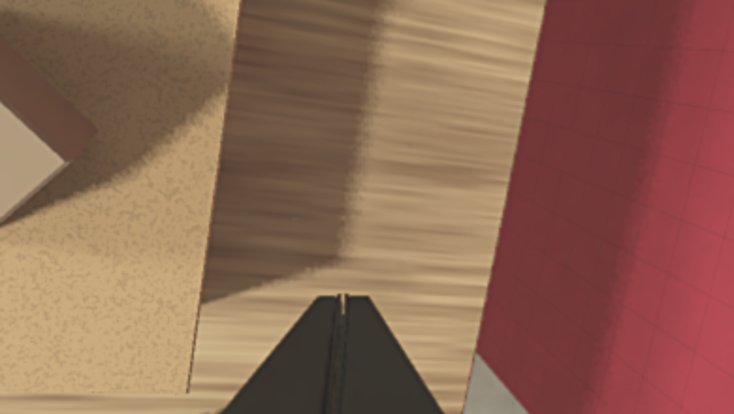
Q: the spot at pixel (629, 401) further from lens than the box near (95, 15)
[A] Yes
[B] No
A: [A]
Q: From the camera, how far is the spot at pixel (14, 354)?
[A] 18.9 centimetres
[B] 30.7 centimetres
A: [A]
Q: the spot at pixel (467, 241) further than 10 centimetres from cam
[A] No
[B] Yes
A: [B]
Q: Could you tell me how far apart the box near (95, 15) and the spot at pixel (386, 296) really are?
[A] 16.5 centimetres
[B] 8.6 centimetres
A: [A]
Q: Quick check: how far is the spot at pixel (629, 401) from the spot at pixel (480, 253)?
[A] 46.8 centimetres
[B] 98.6 centimetres
[C] 22.2 centimetres
[D] 207.7 centimetres
A: [A]
Q: What distance separates the spot at pixel (546, 110) from the camera?
[A] 51.9 centimetres
[B] 86.3 centimetres
A: [B]
Q: In three-dimensional space, how far apart are the spot at pixel (467, 241) and the spot at pixel (546, 110)?
[A] 114.1 centimetres
[B] 62.4 centimetres
A: [B]
